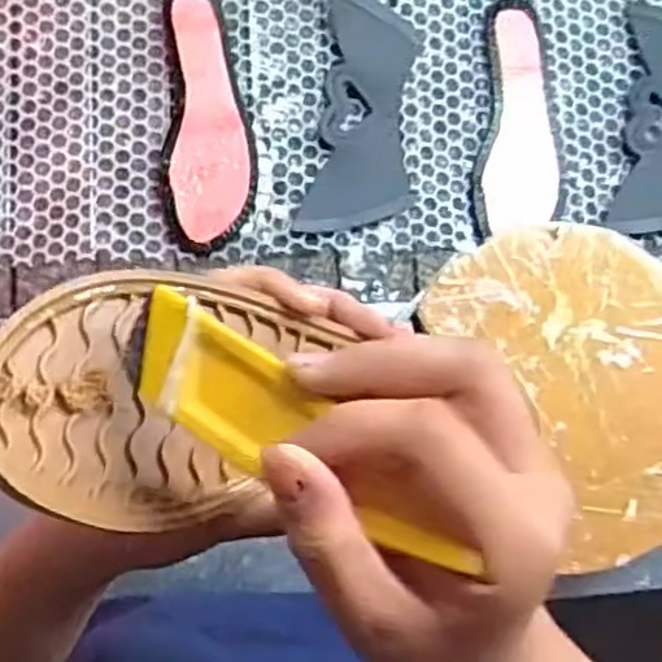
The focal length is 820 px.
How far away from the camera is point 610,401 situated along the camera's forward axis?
59.8cm

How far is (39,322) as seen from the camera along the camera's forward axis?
25.9 centimetres

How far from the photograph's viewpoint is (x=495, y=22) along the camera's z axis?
720 millimetres

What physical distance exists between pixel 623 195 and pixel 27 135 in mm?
514

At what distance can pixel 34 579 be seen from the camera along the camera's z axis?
32.3 cm

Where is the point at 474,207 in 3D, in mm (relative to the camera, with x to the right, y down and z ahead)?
(123, -107, 698)

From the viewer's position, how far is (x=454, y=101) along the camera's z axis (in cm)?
71.4

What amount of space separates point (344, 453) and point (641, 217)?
1.931ft

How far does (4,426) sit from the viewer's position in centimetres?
24.2

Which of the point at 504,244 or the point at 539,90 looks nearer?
the point at 504,244

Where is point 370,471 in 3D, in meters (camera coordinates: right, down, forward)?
(0.010, 0.036, 0.212)

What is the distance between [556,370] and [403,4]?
0.36 m

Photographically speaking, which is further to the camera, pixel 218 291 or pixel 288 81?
pixel 288 81

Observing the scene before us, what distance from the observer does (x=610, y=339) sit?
1.963 feet

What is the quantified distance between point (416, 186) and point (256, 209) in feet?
0.46

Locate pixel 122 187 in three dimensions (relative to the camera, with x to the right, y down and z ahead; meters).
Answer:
(-0.171, -0.118, 0.662)

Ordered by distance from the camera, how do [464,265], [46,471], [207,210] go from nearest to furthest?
[46,471], [464,265], [207,210]

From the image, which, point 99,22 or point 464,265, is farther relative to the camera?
point 99,22

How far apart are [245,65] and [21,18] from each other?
19.2cm

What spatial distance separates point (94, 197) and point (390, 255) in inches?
9.82

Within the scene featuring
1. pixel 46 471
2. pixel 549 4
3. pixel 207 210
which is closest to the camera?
pixel 46 471

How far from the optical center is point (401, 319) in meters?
0.59

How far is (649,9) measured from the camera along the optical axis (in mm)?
745
